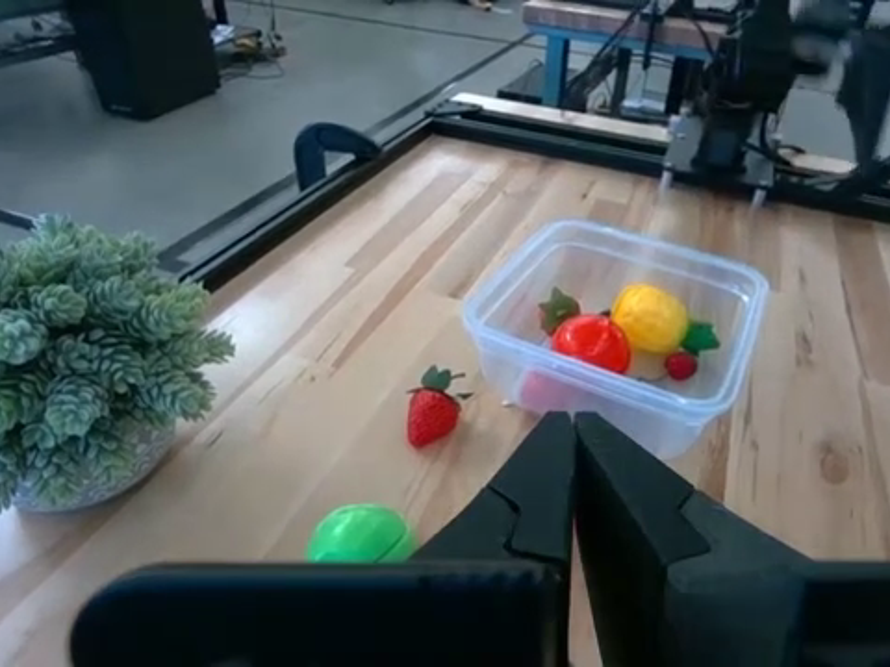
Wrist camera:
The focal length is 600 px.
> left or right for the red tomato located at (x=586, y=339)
right
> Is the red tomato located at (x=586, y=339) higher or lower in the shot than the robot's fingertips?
higher
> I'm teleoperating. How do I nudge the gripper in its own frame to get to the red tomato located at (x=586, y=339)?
right by 2.7 cm, down by 7.8 cm and forward by 27.1 cm
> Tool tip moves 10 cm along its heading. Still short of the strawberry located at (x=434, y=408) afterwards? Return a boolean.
true
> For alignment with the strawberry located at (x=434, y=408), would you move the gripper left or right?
left
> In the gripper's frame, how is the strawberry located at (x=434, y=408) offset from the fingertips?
left by 6.7 cm, down by 10.9 cm and forward by 23.2 cm
